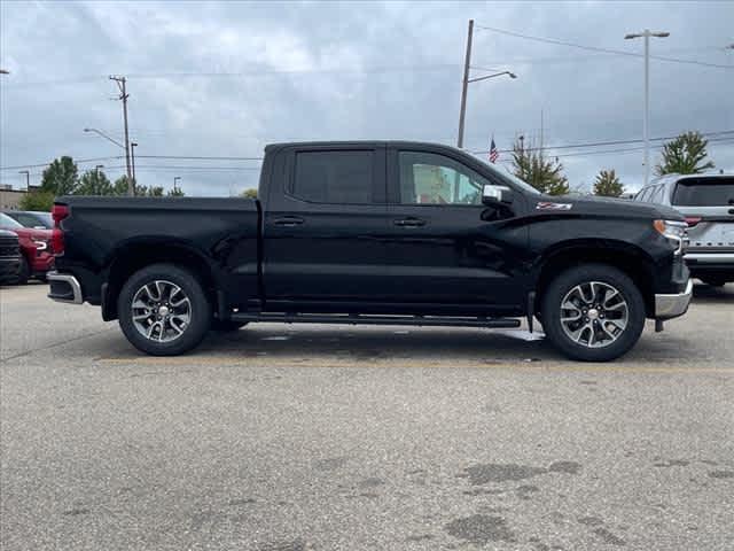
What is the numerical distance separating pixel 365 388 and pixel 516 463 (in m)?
1.85

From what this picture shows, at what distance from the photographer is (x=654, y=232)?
6.18 m

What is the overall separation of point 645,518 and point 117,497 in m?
2.43

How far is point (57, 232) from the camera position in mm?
6707

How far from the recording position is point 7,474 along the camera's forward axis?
377cm

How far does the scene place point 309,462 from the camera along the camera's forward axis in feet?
12.7

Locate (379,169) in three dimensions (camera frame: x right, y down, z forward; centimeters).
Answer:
(11, -98, 656)

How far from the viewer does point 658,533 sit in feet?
9.70

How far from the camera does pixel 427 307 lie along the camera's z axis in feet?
21.2

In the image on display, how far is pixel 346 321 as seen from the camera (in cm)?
656

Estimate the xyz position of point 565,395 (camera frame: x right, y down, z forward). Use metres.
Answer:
(1.45, 0.87, 5.18)

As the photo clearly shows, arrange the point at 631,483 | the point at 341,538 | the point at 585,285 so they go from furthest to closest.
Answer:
1. the point at 585,285
2. the point at 631,483
3. the point at 341,538

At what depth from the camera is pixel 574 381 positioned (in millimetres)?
5609

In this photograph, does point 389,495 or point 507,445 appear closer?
point 389,495

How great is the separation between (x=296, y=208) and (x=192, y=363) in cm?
170

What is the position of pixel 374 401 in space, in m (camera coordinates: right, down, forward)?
(0.05, 0.89, 5.08)

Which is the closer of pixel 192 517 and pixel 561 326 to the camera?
pixel 192 517

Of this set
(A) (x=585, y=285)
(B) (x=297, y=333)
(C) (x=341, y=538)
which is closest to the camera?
(C) (x=341, y=538)

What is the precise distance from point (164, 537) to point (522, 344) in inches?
195

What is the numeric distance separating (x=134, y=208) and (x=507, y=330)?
4.33m

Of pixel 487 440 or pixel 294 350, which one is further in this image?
pixel 294 350

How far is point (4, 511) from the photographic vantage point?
3311 millimetres

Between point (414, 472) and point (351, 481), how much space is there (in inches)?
13.4
